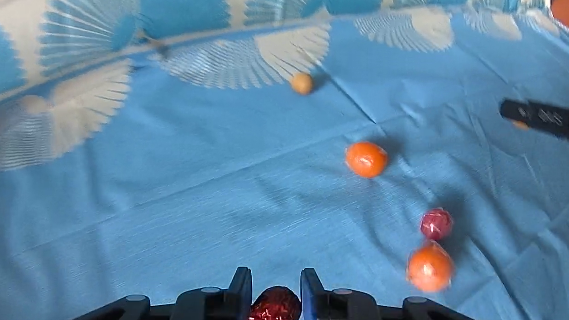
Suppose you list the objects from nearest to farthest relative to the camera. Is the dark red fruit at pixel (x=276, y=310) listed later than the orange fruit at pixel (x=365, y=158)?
no
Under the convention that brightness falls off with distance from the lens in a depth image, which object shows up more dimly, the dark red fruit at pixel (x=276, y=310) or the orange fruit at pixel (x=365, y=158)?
the orange fruit
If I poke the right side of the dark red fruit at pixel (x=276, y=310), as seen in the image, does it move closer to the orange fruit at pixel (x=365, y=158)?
no
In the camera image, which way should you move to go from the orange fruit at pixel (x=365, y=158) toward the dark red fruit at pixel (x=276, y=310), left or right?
left
